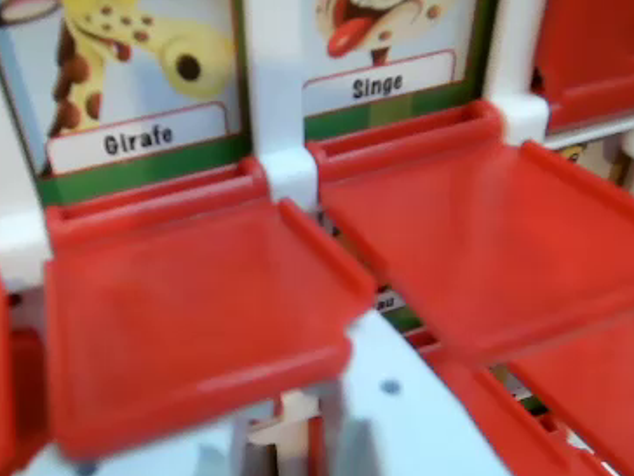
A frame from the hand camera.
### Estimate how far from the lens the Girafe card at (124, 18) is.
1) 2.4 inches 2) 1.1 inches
1

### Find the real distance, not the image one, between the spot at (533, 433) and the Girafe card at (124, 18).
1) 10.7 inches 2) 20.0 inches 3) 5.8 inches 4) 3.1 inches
4

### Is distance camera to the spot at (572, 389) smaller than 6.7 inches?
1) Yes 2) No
1

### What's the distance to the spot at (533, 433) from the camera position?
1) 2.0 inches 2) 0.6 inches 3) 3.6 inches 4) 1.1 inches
3

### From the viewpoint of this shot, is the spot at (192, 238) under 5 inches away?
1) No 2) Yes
2

